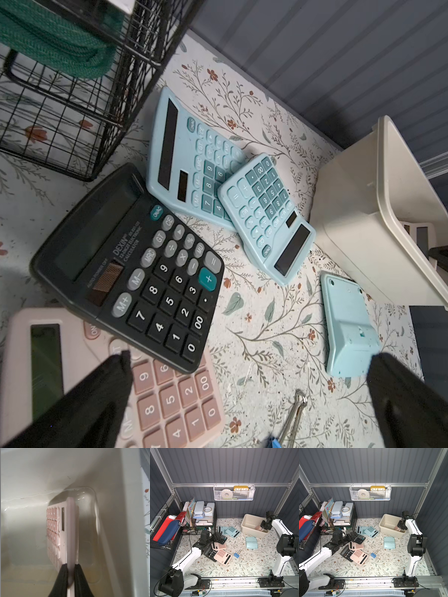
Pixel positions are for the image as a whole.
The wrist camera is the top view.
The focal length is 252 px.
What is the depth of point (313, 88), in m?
0.508
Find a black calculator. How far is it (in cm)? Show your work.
Position in the image: (136, 263)
Edge pixels: (73, 210), (206, 341)
Size in the image = √((206 − 73)² + (341 − 210)²) = 187 px
True size ≈ 14.7 cm
Distance from the camera = focal length × true size / size in the image = 252 × 14.7 / 187 = 19.8 cm
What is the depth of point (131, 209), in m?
0.219
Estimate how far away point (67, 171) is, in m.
0.216
